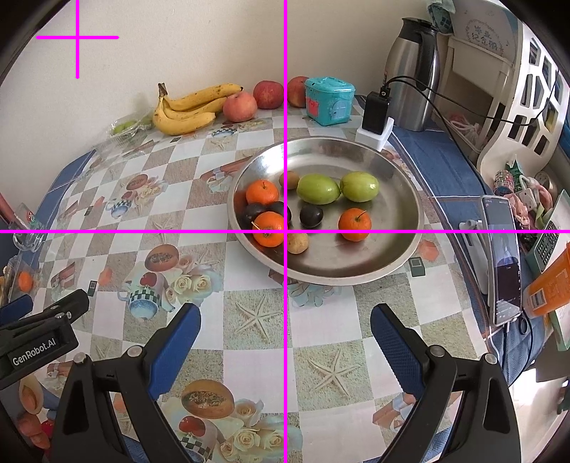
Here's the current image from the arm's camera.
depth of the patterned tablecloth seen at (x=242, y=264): 23.5 centimeters
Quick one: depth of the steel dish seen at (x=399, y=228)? 23.9 centimeters
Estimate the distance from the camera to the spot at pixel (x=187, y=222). 27.2 centimeters
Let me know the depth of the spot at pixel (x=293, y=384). 16.7 centimeters
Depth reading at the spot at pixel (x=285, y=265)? 21.8 centimeters
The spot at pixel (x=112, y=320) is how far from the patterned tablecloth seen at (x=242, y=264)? 19.0 centimeters
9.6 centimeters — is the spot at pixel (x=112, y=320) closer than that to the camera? No
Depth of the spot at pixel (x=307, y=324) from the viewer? 19.7 centimeters
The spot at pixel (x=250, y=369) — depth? 17.6 centimeters
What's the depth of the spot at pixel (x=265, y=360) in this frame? 18.0 centimeters
